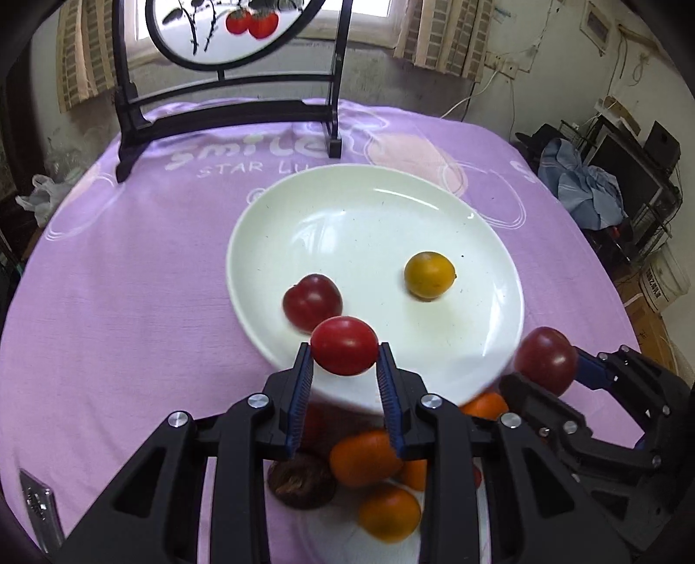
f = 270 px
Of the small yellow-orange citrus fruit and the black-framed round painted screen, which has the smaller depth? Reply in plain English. Comparing the small yellow-orange citrus fruit with the black-framed round painted screen, the nearer to the camera is the small yellow-orange citrus fruit.
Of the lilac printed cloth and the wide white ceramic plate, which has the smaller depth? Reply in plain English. Comparing the lilac printed cloth with the wide white ceramic plate, the nearer to the camera is the lilac printed cloth.
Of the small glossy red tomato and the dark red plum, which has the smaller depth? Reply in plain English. Comparing the small glossy red tomato with the dark red plum, the nearer to the camera is the small glossy red tomato.
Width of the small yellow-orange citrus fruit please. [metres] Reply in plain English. Width-wise, the small yellow-orange citrus fruit comes in at 0.042 m.
